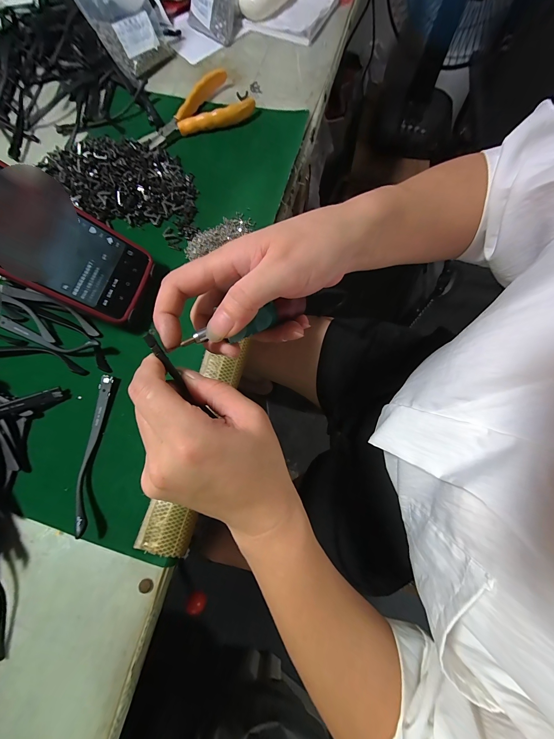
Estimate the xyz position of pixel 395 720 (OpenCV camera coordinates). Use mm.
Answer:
(76, 223, 178)

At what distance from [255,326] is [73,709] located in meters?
0.302

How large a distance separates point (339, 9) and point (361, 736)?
0.799 meters

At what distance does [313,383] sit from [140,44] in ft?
1.688

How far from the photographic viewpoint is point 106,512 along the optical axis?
23.5cm

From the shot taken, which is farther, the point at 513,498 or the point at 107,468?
the point at 107,468

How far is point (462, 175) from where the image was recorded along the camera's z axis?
23.9cm

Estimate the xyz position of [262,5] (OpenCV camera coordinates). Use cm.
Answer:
(-2.1, -50.2, 38.8)

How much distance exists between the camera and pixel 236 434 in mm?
159

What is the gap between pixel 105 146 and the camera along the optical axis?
0.319 m

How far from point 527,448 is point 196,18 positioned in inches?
25.30

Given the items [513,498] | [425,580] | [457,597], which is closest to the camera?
[513,498]

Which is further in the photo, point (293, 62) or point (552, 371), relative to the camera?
point (293, 62)

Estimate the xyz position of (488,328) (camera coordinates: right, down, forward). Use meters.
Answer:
(0.143, -0.028, 0.189)

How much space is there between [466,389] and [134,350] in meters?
0.287

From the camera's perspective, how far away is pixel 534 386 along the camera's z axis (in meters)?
0.163

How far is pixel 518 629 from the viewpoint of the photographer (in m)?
0.140

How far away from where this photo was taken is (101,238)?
25.6cm

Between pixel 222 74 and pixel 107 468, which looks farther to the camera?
pixel 222 74

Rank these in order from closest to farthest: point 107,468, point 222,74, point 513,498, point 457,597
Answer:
point 513,498 → point 457,597 → point 107,468 → point 222,74

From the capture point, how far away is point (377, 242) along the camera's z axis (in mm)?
199

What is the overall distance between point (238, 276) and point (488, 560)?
0.728 feet

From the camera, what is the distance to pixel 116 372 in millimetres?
270
